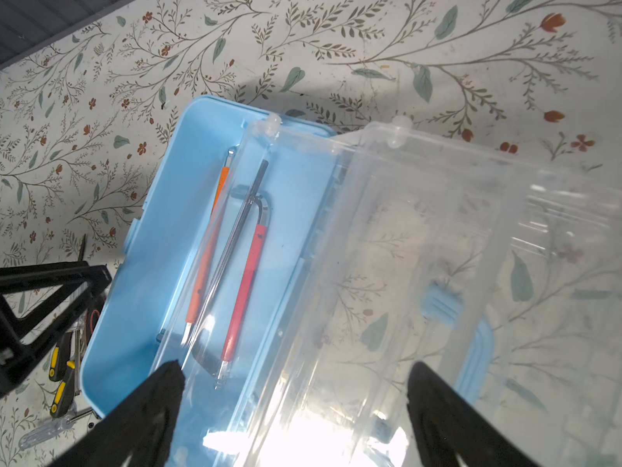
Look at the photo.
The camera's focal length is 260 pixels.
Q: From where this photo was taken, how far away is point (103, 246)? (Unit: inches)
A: 12.9 in
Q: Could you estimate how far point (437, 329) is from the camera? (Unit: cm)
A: 21.2 cm
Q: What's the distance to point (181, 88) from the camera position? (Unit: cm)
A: 32.5 cm
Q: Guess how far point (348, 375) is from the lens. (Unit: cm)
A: 22.5 cm
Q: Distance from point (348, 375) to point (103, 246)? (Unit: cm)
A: 33.5 cm
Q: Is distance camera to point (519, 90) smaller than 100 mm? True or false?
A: False
